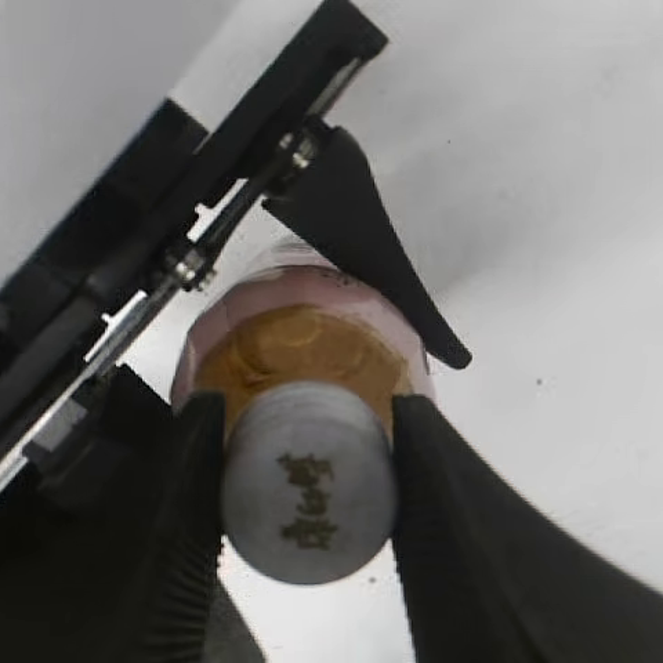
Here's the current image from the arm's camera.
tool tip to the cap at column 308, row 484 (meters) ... 0.019
